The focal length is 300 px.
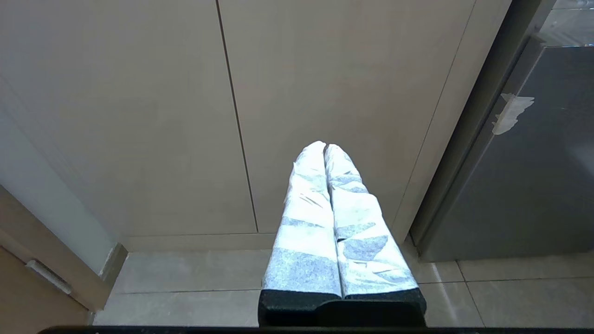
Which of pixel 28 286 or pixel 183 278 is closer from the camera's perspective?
pixel 28 286

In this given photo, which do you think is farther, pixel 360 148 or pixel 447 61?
pixel 360 148

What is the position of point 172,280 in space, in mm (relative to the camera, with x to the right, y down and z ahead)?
(-457, 416, 1107)

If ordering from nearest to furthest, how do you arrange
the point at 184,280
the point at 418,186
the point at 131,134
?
the point at 131,134
the point at 418,186
the point at 184,280

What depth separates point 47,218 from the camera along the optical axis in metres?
0.843

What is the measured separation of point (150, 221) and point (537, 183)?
115.8 cm

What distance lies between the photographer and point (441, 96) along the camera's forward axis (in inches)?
27.01

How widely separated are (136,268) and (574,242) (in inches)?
61.88

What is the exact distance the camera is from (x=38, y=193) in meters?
0.812

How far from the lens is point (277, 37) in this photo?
0.582m

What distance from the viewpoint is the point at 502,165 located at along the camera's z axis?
0.721 meters

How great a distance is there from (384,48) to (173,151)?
1.874ft

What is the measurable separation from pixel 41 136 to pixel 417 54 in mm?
907

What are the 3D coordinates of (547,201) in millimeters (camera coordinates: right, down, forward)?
(701, 94, 834)

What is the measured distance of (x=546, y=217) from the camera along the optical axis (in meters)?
0.897

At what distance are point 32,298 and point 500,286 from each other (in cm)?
144.1

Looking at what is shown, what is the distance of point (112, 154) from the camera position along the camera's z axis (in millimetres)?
800

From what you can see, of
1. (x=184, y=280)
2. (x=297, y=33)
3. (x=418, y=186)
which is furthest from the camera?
(x=184, y=280)

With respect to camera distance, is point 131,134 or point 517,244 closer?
point 131,134

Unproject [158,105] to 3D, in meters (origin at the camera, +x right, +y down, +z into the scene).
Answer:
(-0.316, -0.143, 0.690)

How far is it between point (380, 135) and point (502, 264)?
749 mm

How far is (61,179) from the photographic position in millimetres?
872

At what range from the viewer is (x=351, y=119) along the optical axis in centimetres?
72.7
